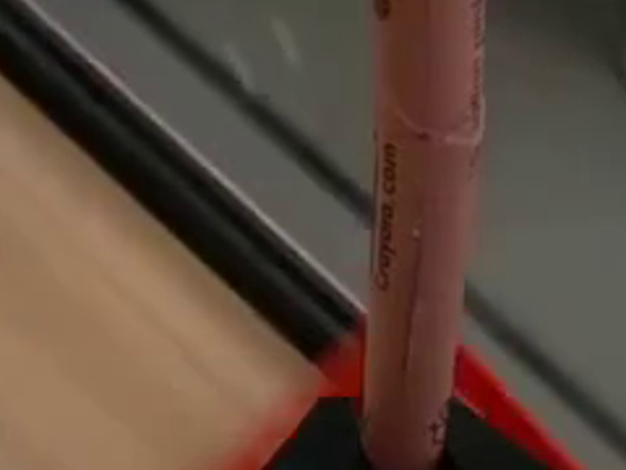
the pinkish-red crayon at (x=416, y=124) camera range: 0.07m
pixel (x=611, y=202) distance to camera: 2.08m
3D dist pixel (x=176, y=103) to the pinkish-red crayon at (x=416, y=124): 1.65m
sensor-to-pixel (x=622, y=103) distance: 2.40m
